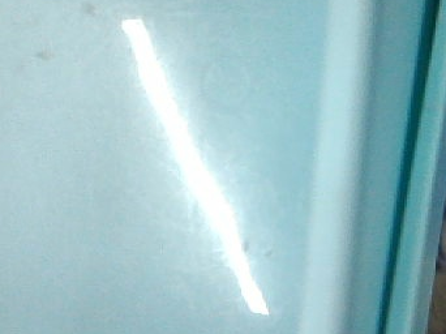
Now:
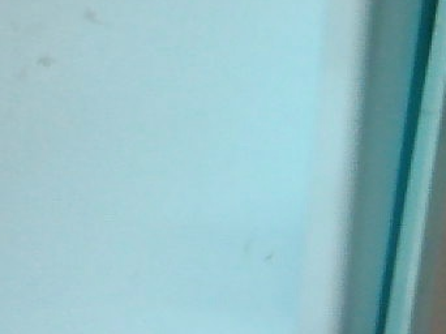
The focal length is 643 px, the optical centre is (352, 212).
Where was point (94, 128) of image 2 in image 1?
[99, 129]
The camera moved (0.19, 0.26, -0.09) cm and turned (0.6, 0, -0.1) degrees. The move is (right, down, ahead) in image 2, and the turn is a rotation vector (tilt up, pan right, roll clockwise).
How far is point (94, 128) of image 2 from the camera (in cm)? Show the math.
In image 1: (99, 129)
Lens distortion: small
With the camera's turn undone = (99, 129) rotated by (-0.6, 0, 0.1) degrees = (99, 135)
Parallax in y = 135 - 128 = 7 px, too small to triangulate
Depth ≈ 20.4 cm
